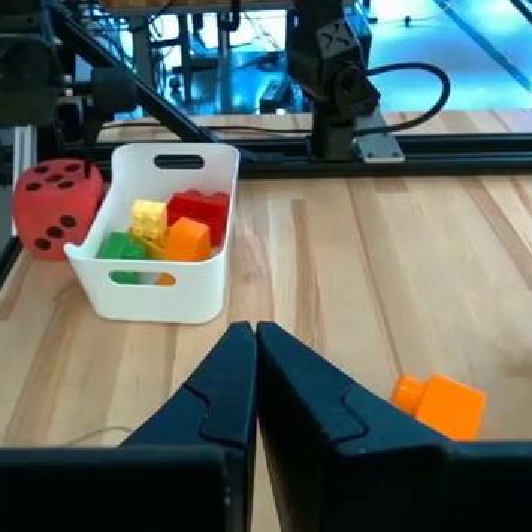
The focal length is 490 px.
- To centre the red die at pixel (57,196), which direction would be productive to pan, left or right?
= left
- If I drag the orange block at pixel (443,402) straight toward the red die at pixel (57,196), which way does it move in the image, left or right?
= left
- If you cropped rows off the bottom of the photo one at a time, which of the red die at pixel (57,196) or the orange block at pixel (443,402) would disappear first?
= the orange block
